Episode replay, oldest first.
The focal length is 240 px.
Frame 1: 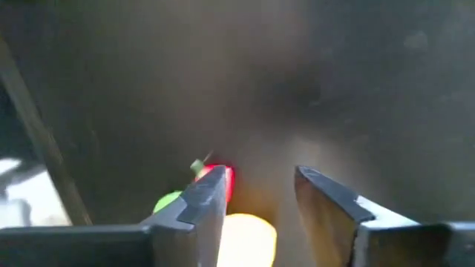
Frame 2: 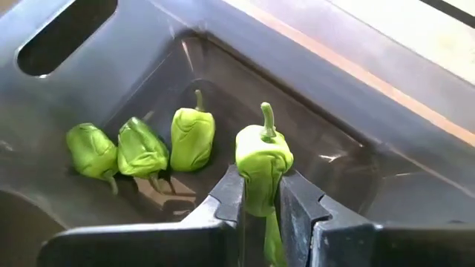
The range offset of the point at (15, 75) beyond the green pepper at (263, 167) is 7.5 centimeters.
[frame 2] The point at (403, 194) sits 15.2 centimeters from the camera.
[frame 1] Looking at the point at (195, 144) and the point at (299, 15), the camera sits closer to the point at (299, 15).
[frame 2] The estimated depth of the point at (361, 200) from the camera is 16.1 centimeters.
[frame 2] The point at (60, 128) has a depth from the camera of 16.5 centimeters.
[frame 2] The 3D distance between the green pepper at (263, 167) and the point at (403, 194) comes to 11.3 centimeters.
